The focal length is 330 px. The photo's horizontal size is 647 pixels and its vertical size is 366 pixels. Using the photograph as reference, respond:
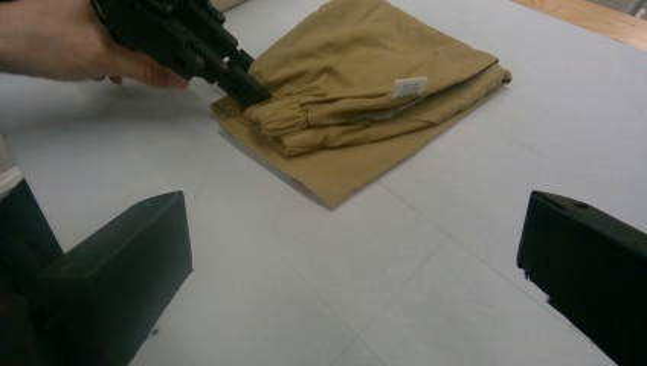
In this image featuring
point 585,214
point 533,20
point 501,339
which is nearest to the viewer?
point 585,214

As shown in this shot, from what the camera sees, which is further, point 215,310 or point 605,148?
point 605,148

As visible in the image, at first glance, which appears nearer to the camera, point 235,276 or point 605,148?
point 235,276

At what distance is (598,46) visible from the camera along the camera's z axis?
33.2 centimetres

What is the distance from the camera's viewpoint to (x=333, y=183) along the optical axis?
0.246m

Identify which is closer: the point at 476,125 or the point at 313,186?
the point at 313,186

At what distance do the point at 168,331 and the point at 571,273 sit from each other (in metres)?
0.208

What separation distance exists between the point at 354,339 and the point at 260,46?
0.994 ft

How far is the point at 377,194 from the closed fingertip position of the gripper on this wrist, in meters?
0.140

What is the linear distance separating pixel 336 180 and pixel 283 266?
0.073 m

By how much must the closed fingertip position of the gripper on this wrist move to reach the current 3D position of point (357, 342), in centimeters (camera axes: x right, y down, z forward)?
(1.2, 8.7, 8.1)

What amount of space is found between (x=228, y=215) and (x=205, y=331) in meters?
0.079

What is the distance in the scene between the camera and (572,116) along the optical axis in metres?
0.283

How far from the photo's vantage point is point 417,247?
22.4 cm

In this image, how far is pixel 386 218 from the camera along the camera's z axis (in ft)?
0.777

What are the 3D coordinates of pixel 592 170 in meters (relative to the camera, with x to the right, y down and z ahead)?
(0.207, -0.010, 0.252)

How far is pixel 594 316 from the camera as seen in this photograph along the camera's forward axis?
0.071m

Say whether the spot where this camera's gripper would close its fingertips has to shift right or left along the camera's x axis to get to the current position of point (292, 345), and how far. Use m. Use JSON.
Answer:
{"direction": "left", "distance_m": 0.027}

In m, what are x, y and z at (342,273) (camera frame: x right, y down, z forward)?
(0.013, 0.059, 0.216)

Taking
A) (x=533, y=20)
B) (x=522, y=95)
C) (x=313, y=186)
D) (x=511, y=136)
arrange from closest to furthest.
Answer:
1. (x=313, y=186)
2. (x=511, y=136)
3. (x=522, y=95)
4. (x=533, y=20)

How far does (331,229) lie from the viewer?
0.234 metres

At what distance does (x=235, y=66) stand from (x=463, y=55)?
0.670 feet

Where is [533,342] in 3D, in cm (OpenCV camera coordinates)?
(12.1, 9.2, 18.9)

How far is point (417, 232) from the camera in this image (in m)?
0.230

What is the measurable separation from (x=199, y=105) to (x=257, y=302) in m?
0.194

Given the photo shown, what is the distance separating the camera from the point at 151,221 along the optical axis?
0.072 m

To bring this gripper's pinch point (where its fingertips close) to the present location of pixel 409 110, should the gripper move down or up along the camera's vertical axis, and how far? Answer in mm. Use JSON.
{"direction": "up", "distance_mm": 67}
